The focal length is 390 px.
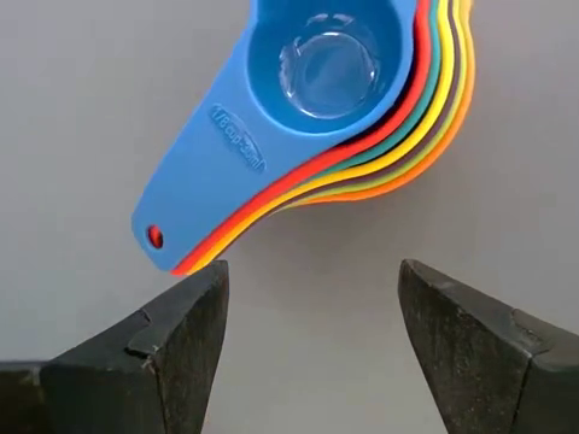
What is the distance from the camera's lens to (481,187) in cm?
18.2

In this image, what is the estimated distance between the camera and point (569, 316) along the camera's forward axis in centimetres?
17.6

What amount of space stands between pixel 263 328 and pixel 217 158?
113 millimetres

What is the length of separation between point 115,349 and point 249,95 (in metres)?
0.099

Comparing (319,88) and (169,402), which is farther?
(319,88)

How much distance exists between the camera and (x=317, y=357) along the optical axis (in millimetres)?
210

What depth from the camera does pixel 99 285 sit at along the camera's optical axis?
246 millimetres

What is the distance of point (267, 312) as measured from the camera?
21.6cm

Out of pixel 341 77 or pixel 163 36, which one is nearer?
pixel 341 77

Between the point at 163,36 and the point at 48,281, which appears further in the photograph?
the point at 48,281

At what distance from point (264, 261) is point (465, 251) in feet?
0.333

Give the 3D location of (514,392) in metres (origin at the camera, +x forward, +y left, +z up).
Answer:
(0.061, -0.036, -0.028)

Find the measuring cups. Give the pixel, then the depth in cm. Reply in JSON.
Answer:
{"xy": [325, 86], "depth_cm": 14.2}

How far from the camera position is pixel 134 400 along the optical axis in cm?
5.4

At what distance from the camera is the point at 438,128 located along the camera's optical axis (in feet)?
0.431

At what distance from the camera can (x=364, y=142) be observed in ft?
0.418

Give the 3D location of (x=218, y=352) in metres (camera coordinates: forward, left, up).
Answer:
(0.094, 0.017, -0.033)

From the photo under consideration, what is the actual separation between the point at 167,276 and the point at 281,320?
7.4 centimetres
